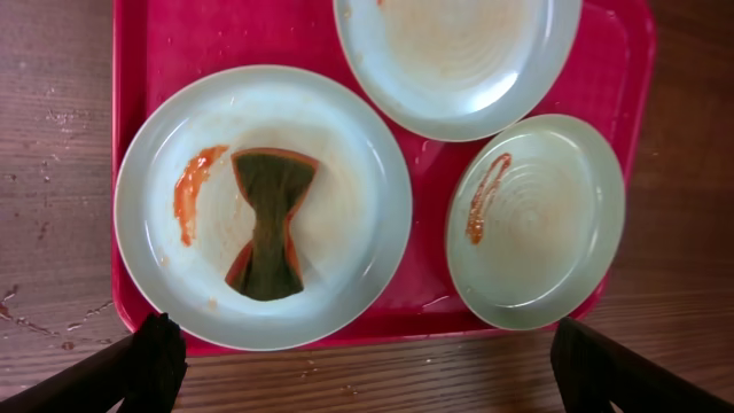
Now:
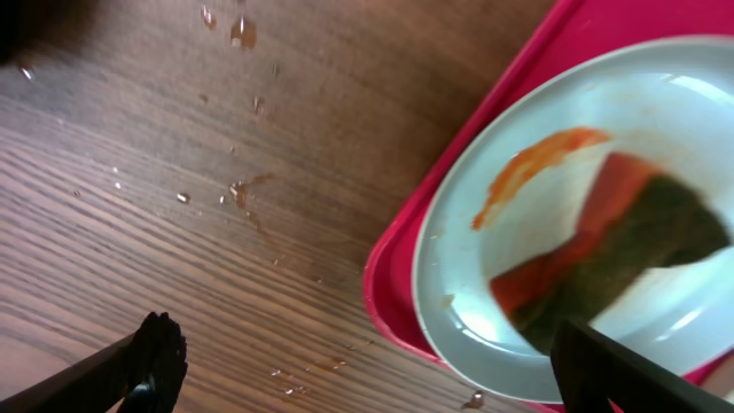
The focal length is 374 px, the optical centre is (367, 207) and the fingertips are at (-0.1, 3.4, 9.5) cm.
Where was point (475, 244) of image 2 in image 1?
[196, 255]
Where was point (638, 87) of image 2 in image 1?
[219, 112]
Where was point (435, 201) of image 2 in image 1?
[145, 240]
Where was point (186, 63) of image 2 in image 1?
out of view
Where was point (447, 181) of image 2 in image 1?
[143, 224]
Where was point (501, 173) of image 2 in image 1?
[175, 202]
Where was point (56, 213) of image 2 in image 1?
out of view
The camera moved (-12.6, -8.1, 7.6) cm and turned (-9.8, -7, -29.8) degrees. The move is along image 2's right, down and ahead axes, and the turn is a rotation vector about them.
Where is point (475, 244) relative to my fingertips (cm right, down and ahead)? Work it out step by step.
Match in image 1: (196, 255)
Lens distortion: small
With the camera's turn undone = (196, 255) rotated by (9.8, 7, 29.8) degrees = (260, 116)
Parallax in x = 260 − 475 = -215 px
Pixels from centre = 260 − 367 = -107 px
Depth = (focal length × move right − pixels from centre × move ahead) ÷ parallax = (374 × (-12.6) − (-107) × 7.6) ÷ (-215) = (-4712.4 − (-813.2)) ÷ (-215) = -3899.2 ÷ (-215) = 18.1 cm
Right of the camera = (x − centre x) × depth ÷ focal length = (475 − 367) × 18.1 ÷ 374 = 5.2 cm
Down from the camera = (y − centre y) × depth ÷ focal length = (244 − 207) × 18.1 ÷ 374 = 1.8 cm
From the fingertips = (right, down, depth) − fingertips = (5.2, 1.8, 18.1) − (-0.1, 3.4, 9.5) = (5.3, -1.6, 8.6) cm
If I closed now, would that point be between the fingertips? no
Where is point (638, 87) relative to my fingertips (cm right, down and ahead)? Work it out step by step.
Match in image 1: (219, 112)
Lens distortion: small
With the camera's turn undone = (219, 112) rotated by (9.8, 7, 29.8) degrees = (344, -7)
Parallax in x = 344 − 638 = -294 px
Pixels from centre = 344 − 367 = -23 px
Depth = (focal length × move right − pixels from centre × move ahead) ÷ parallax = (374 × (-12.6) − (-23) × 7.6) ÷ (-294) = (-4712.4 − (-174.8)) ÷ (-294) = -4537.6 ÷ (-294) = 15.4 cm
Right of the camera ≈ 11.3 cm
Down from the camera ≈ -5.0 cm
From the fingertips = (right, down, depth) − fingertips = (11.3, -5.0, 15.4) − (-0.1, 3.4, 9.5) = (11.4, -8.4, 5.9) cm
If I closed now, would that point be between the fingertips? no
